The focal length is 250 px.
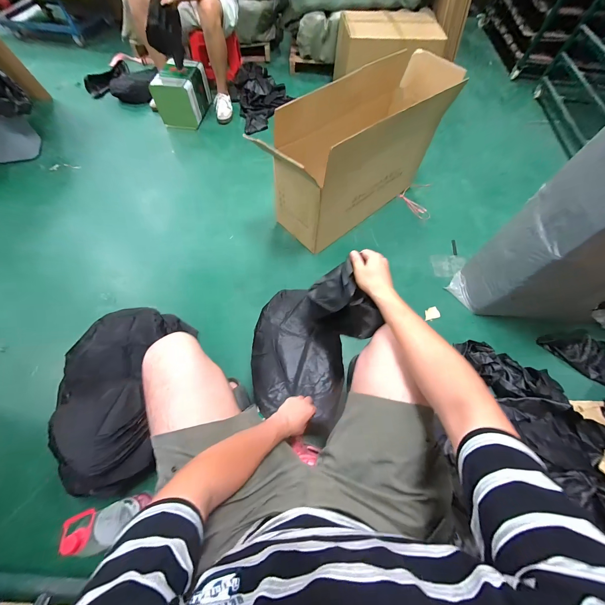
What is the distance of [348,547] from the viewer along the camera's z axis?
259 millimetres

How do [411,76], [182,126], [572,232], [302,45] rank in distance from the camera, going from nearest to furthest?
[572,232] → [411,76] → [182,126] → [302,45]

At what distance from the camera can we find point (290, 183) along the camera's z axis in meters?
1.051

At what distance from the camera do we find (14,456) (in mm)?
1092

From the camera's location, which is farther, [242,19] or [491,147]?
[242,19]

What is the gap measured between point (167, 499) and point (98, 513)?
1.858 ft

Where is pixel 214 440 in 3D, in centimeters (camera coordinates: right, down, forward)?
(-17.8, 27.7, 51.2)

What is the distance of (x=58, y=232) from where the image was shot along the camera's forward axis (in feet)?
4.759

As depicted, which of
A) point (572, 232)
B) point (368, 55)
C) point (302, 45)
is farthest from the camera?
point (302, 45)

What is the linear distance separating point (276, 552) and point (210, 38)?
7.055ft

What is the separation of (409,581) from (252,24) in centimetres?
281.5

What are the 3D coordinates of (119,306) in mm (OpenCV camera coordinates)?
(-870, 18, 1209)

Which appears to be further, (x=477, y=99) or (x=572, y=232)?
(x=477, y=99)

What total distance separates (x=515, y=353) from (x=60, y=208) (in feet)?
8.111

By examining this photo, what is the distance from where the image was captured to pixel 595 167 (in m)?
0.656

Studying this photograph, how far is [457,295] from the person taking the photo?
45.66 inches

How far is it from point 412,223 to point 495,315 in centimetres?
55.8

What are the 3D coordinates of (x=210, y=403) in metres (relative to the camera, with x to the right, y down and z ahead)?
(-0.195, 0.213, 0.538)

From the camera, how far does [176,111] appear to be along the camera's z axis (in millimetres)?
1619

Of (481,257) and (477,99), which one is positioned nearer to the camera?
(481,257)

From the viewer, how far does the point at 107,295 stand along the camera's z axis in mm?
1238

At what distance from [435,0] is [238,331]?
7.756 ft

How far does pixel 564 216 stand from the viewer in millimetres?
725
